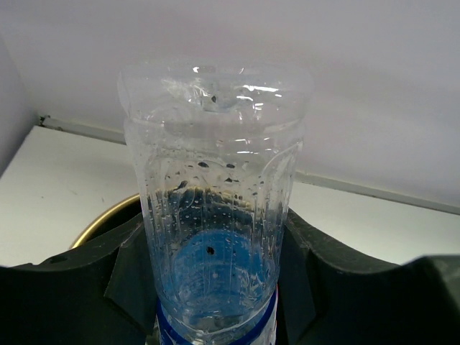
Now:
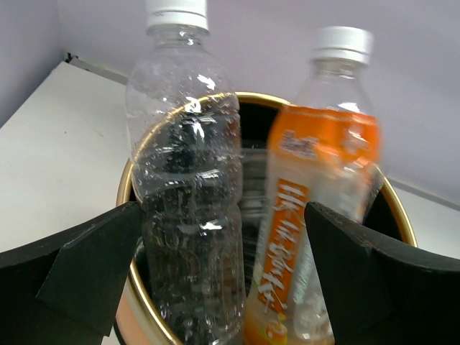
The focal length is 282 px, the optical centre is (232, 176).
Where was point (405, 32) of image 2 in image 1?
[340, 69]
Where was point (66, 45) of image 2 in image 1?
[37, 108]
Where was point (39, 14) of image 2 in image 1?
[5, 92]
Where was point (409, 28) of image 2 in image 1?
[343, 65]
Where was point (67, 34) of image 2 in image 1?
[36, 100]
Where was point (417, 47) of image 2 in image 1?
[356, 79]
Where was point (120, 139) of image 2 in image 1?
[93, 194]
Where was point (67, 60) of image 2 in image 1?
[40, 123]
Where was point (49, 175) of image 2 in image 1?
[30, 241]
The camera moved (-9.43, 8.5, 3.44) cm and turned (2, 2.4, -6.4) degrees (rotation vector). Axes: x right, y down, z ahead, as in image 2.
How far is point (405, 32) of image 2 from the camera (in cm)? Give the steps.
Same point in image 1: (340, 69)
Lens distortion: small
Corrected for the turn = (340, 69) rotated by (-2, -2.4, 6.4) degrees = (336, 93)
Shift in x = 336 - 405 = -69 px
Pixels from centre = 336 - 232 = 104 px
Depth = (focal length · move right - pixels from centre · move ahead) / shift = (282 · (-9.43) - 104 · 3.44) / (-69) = (-2659.26 - 357.76) / (-69) = -3017.02 / (-69) = 43.7 cm
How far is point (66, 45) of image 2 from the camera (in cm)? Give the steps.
Same point in image 1: (37, 108)
Lens distortion: small
Corrected for the turn = (37, 108) rotated by (-2, -2.4, 6.4) degrees = (30, 94)
Shift in y = 94 - 45 = 49 px
Pixels from centre = 94 - 176 = -82 px
Depth = (focal length · move down - pixels from centre · move ahead) / shift = (282 · 8.5 - (-82) · 3.44) / 49 = (2397 - (-282.08)) / 49 = 2679.08 / 49 = 54.7 cm
